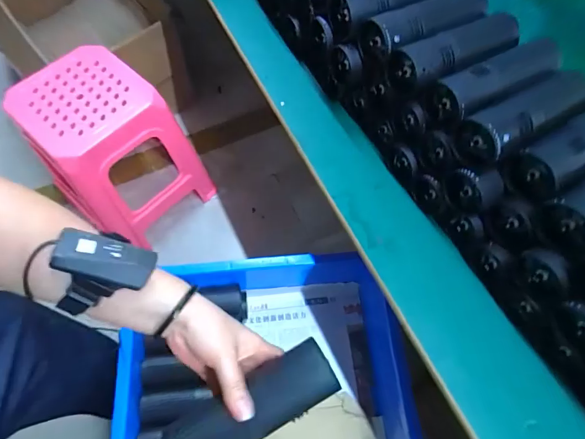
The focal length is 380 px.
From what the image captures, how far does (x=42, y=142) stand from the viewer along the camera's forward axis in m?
0.879

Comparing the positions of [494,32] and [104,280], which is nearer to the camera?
[104,280]

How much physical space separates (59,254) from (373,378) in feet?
2.062

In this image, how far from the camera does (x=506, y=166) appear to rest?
0.397 meters

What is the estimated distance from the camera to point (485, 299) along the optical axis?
1.503ft

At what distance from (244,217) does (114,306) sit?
1.036m

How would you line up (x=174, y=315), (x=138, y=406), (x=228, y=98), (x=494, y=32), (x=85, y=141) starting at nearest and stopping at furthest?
1. (x=174, y=315)
2. (x=494, y=32)
3. (x=138, y=406)
4. (x=85, y=141)
5. (x=228, y=98)

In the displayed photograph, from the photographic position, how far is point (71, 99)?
0.918 meters

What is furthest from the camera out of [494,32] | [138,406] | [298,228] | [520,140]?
[298,228]

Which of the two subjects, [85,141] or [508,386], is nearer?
[508,386]

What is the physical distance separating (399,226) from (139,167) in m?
1.213

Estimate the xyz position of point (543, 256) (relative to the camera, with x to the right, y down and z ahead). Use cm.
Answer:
(25.3, 3.8, 38.2)

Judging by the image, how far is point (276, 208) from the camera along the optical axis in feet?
4.410

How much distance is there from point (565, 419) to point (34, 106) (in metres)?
1.148

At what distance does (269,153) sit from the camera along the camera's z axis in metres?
1.399

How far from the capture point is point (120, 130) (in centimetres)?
89.8

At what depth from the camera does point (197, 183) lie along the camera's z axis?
4.090 feet

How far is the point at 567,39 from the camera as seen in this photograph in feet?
4.041

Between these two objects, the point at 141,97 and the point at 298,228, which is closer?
the point at 141,97

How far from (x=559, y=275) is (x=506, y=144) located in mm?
140

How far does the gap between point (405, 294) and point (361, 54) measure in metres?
0.307

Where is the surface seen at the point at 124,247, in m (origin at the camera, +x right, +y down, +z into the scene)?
(-0.133, 0.023, 0.301)

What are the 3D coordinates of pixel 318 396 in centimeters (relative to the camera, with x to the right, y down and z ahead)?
(2.4, 16.2, 34.7)
